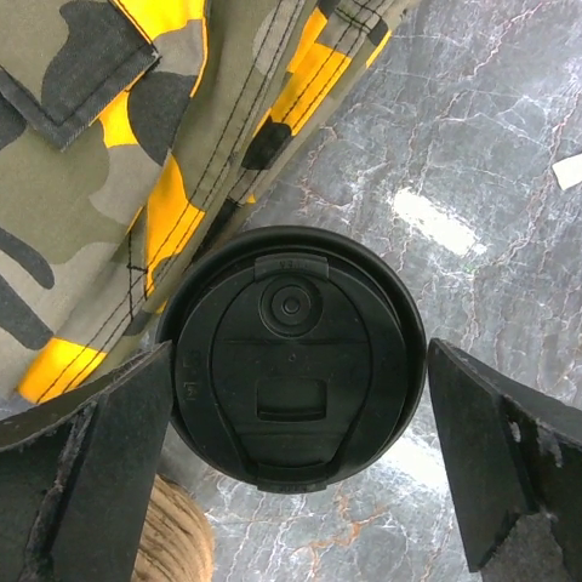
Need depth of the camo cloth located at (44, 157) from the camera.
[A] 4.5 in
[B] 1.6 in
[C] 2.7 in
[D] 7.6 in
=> [D]
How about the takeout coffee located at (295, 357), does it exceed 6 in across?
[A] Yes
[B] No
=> [B]
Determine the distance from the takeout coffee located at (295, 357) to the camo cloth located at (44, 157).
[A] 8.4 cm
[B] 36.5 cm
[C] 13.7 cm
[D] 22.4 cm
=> [C]
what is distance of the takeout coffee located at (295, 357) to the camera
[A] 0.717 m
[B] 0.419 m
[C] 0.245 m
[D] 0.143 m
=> [D]
